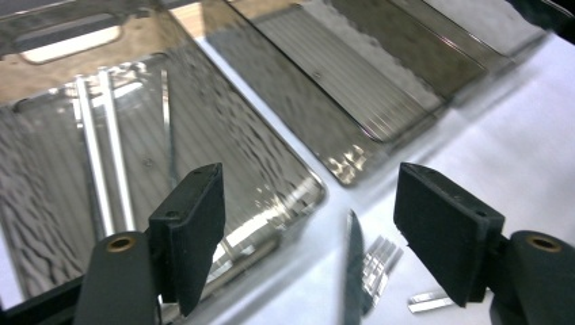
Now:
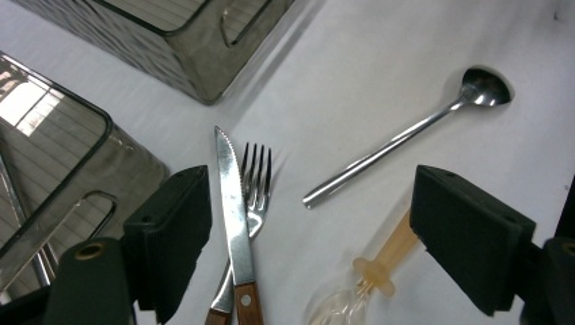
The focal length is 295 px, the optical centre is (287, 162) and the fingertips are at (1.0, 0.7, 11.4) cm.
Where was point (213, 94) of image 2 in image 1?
[355, 182]
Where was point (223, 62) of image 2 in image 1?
[376, 164]
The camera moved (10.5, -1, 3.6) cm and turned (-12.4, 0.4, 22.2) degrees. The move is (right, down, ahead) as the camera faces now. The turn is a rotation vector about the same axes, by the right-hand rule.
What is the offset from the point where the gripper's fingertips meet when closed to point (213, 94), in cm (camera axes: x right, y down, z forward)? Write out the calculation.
Same point in image 1: (355, 182)
Lens distortion: small
Corrected for the turn = (355, 182) rotated by (12.4, -0.4, -22.2) degrees = (344, 92)
Shift in x = 344 - 213 = 131 px
Pixels from centre = 344 - 287 = 57 px
Depth = (focal length * move right - pixels from centre * move ahead) / shift = (295 * 10.5 - 57 * 3.6) / 131 = (3097.5 - 205.2) / 131 = 2892.3 / 131 = 22.1 cm
Right of the camera = (x - centre x) * depth / focal length = (213 - 287) * 22.1 / 295 = -5.5 cm
Down from the camera = (y - centre y) * depth / focal length = (94 - 162) * 22.1 / 295 = -5.1 cm
Offset = (right, down, depth) - fingertips = (-5.5, -5.1, 22.1) - (1.0, 0.7, 11.4) = (-6.5, -5.8, 10.7) cm
Would the fingertips close on that exact spot? no
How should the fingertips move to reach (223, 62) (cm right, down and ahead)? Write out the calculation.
Same point in image 1: (376, 164)
Lens distortion: small
Corrected for the turn = (376, 164) rotated by (12.4, -0.4, -22.2) degrees = (358, 66)
Shift in x = 358 - 223 = 135 px
Pixels from centre = 358 - 287 = 71 px
Depth = (focal length * move right - pixels from centre * move ahead) / shift = (295 * 10.5 - 71 * 3.6) / 135 = (3097.5 - 255.6) / 135 = 2841.9 / 135 = 21.1 cm
Right of the camera = (x - centre x) * depth / focal length = (223 - 287) * 21.1 / 295 = -4.6 cm
Down from the camera = (y - centre y) * depth / focal length = (62 - 162) * 21.1 / 295 = -7.2 cm
Offset = (right, down, depth) - fingertips = (-4.6, -7.2, 21.1) - (1.0, 0.7, 11.4) = (-5.6, -7.9, 9.7) cm
Would the fingertips close on that exact spot? no
